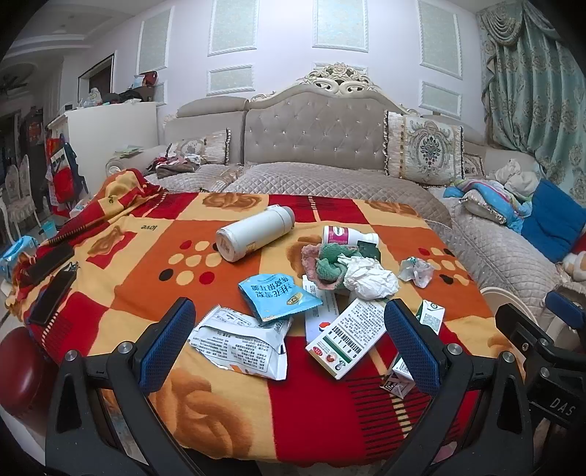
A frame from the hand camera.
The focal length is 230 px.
Q1. What's the depth of the spot at (182, 291) in this frame? No need to be exact.
A1. 328 millimetres.

Q2. The white thermos at (254, 232) or the torn white wrapper at (241, 340): which one is nearer the camera?
A2. The torn white wrapper.

Q3. Does the camera see the blue packet at (278, 297) from a shorter distance than the white medicine box at (348, 335)?
A3. No.

Q4. Measure how far the grey sofa at (322, 175) and the torn white wrapper at (241, 340) are from each other. No need to be exact.
A4. 1229 millimetres.

Q5. Checking: how far is the spot at (339, 426) from the pink-labelled bottle at (346, 234)? No need to be exact.
A5. 321 millimetres.

